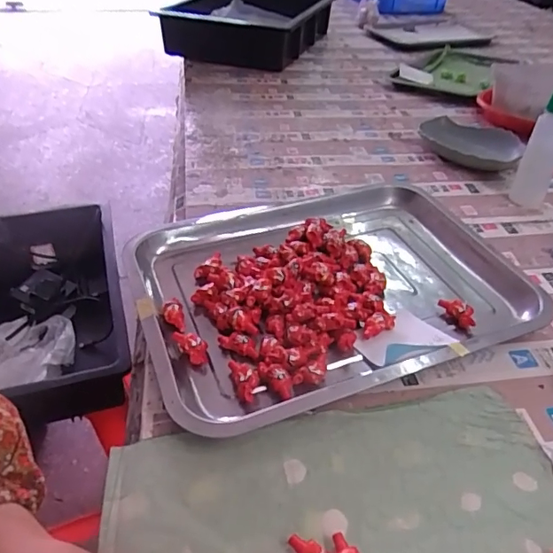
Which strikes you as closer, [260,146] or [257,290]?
[257,290]

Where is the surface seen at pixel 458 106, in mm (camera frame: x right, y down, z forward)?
(324, -301, 889)

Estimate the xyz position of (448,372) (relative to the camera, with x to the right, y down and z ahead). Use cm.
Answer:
(14.3, 8.0, 41.5)

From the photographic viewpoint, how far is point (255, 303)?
451mm

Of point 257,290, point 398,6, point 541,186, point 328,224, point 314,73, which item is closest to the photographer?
point 257,290

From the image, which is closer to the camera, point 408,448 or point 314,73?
point 408,448

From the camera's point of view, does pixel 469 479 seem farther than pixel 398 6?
No

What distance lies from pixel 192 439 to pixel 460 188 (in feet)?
1.564

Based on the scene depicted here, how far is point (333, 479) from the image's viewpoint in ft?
1.118

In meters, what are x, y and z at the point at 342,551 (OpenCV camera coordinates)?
(0.039, 0.161, 0.294)

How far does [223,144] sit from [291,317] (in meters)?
0.417

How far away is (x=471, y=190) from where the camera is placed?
2.125 ft

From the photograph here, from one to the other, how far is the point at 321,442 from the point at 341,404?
0.121ft

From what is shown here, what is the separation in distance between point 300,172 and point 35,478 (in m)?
0.506

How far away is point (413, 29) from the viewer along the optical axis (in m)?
1.304

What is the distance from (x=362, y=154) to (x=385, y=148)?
0.051 m

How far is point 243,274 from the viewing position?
0.487 meters

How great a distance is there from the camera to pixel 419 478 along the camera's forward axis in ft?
1.123

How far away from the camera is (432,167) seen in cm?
70.2

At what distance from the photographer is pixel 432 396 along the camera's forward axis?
391mm

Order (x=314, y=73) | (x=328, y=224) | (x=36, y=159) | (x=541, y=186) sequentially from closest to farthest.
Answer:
(x=328, y=224) → (x=541, y=186) → (x=314, y=73) → (x=36, y=159)

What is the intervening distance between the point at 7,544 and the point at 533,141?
62.3 cm

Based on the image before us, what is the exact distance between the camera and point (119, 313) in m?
0.720
